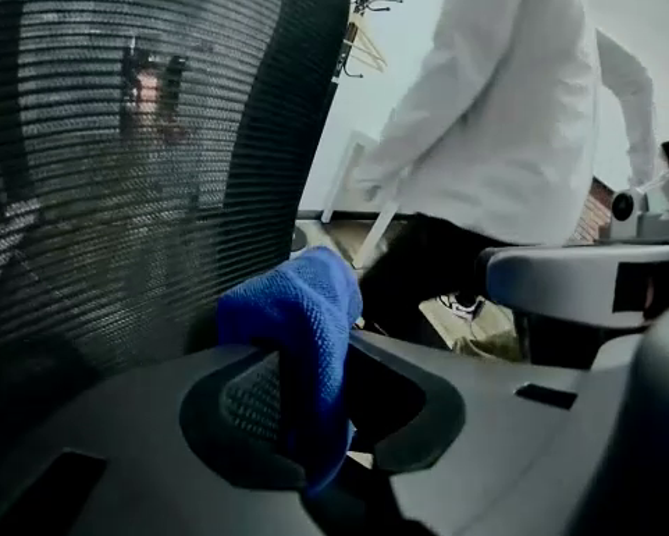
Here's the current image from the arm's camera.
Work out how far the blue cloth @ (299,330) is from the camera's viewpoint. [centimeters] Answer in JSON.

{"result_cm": 7.8}

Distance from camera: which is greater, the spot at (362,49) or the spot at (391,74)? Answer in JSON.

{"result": "spot at (391,74)"}

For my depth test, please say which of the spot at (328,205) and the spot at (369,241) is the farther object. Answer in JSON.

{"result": "spot at (328,205)"}

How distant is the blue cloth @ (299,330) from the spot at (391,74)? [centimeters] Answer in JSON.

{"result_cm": 158.9}

